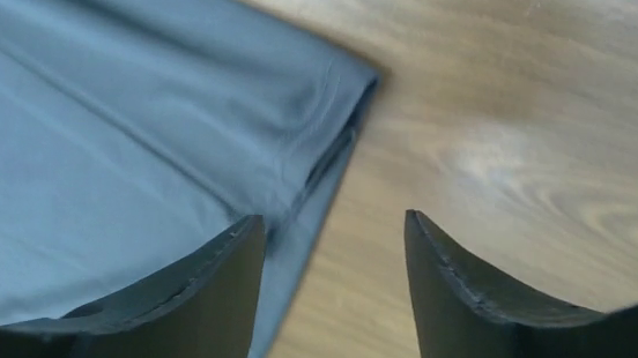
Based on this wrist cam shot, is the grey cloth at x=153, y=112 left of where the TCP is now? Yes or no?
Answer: yes
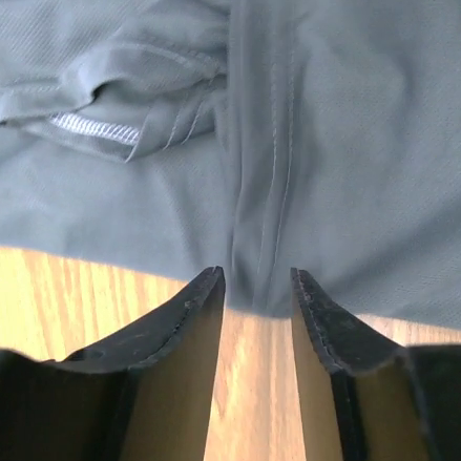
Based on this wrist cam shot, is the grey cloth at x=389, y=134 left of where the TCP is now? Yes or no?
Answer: no
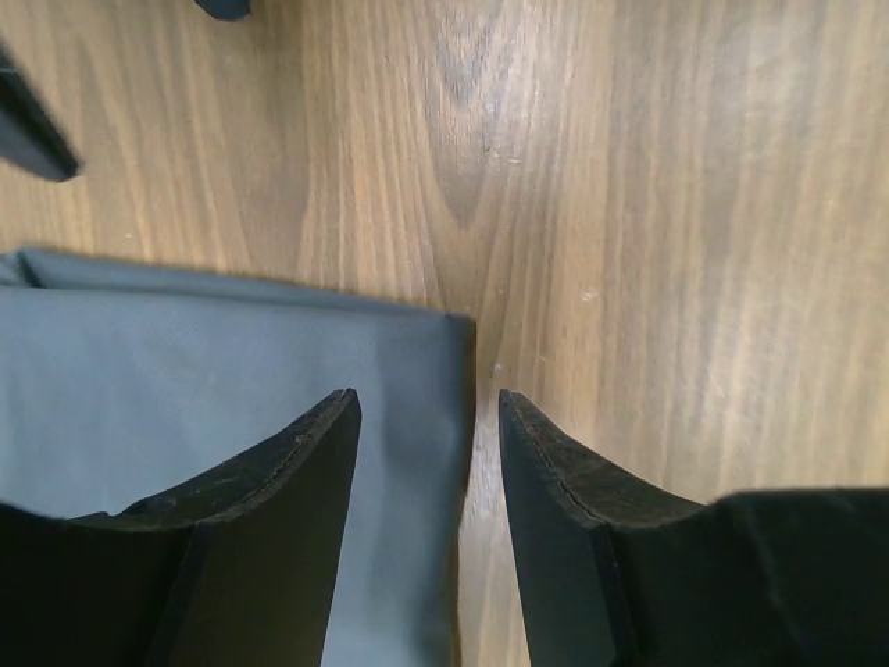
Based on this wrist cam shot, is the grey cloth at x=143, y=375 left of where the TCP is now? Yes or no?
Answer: yes
